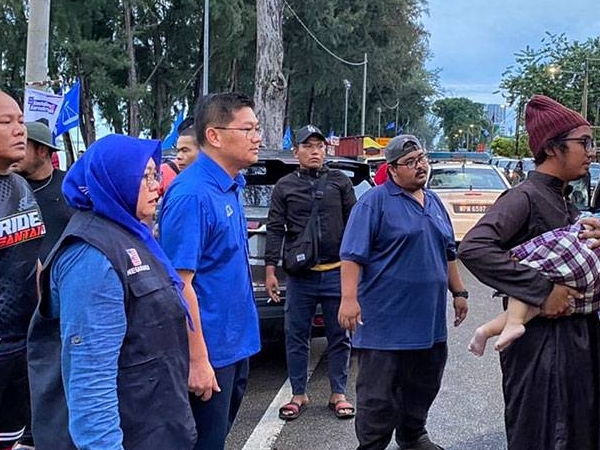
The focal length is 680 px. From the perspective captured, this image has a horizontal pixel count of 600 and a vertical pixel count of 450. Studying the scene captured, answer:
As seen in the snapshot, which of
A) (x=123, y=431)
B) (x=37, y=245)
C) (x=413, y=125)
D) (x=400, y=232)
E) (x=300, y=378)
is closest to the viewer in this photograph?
(x=123, y=431)

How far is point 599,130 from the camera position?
71.7ft

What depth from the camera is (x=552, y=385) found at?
231 centimetres

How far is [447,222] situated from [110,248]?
2.28 metres

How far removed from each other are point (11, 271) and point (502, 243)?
5.94 ft

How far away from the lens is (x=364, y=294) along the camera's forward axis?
3654 mm

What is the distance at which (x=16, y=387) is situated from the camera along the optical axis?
275 centimetres

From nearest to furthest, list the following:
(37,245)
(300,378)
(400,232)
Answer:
(37,245), (400,232), (300,378)

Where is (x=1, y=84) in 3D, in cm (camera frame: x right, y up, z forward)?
(-804, 383, 1930)

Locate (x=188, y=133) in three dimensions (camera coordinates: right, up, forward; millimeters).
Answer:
(-745, 620, 4694)

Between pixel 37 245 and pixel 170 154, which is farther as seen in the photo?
pixel 170 154

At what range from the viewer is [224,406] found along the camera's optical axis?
2.74 metres

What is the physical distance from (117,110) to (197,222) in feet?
71.3

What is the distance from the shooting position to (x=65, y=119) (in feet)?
29.2

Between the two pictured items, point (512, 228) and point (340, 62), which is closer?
point (512, 228)

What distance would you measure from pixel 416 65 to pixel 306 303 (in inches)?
1214

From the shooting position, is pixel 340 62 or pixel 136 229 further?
pixel 340 62

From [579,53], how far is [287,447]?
110ft

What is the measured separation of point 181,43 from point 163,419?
950 inches

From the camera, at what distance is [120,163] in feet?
6.76

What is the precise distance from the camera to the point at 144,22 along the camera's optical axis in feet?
76.7

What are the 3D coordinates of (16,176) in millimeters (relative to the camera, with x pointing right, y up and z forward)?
(-1125, 197, 2854)

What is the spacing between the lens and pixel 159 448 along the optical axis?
208cm
